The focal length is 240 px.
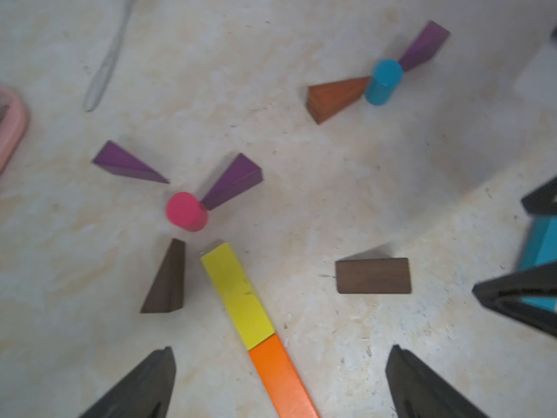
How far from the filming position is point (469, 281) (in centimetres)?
22.9

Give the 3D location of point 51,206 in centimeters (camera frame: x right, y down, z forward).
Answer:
(-23.0, -0.2, 23.7)

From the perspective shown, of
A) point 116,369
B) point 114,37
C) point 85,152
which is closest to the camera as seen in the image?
point 116,369

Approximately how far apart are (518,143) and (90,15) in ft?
1.639

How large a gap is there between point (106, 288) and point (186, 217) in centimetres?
10.6

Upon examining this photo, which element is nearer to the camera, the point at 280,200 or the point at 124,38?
the point at 280,200

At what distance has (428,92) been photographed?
275mm

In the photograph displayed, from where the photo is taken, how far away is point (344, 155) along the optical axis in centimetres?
25.6

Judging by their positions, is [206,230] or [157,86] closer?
[206,230]

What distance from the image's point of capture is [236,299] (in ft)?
0.683

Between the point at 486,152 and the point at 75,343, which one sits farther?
the point at 486,152

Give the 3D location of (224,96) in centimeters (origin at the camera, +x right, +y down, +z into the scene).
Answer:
(-5.9, -11.6, 26.9)

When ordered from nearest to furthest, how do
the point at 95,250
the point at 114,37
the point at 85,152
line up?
the point at 95,250, the point at 85,152, the point at 114,37

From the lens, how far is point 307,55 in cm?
28.2

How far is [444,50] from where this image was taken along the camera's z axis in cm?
28.8

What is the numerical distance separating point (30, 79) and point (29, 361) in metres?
0.276

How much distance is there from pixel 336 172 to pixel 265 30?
0.180 m

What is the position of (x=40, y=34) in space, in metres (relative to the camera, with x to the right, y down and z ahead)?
(-0.274, -0.187, 0.280)

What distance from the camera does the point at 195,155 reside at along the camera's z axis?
0.829ft

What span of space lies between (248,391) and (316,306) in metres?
0.093

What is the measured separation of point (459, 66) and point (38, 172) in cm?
47.0

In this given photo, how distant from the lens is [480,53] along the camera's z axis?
0.945ft

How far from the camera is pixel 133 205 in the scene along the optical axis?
239 mm
